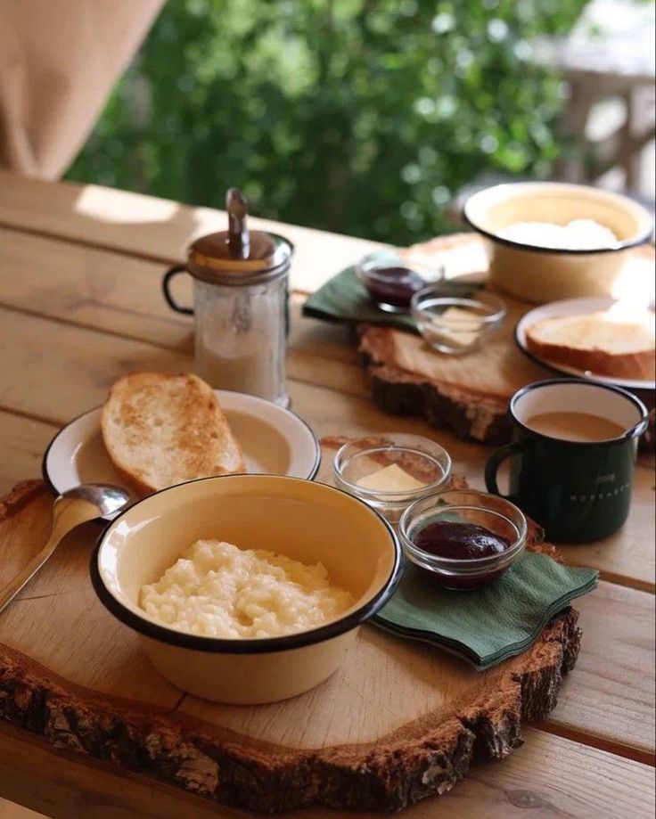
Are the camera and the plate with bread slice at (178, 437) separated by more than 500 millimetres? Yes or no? Yes
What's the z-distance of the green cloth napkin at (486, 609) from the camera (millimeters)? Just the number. 984
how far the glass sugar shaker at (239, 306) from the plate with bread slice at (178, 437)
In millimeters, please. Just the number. 111
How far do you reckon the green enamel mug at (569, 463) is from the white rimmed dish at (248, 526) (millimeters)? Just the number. 209
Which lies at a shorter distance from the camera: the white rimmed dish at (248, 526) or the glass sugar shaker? white rimmed dish
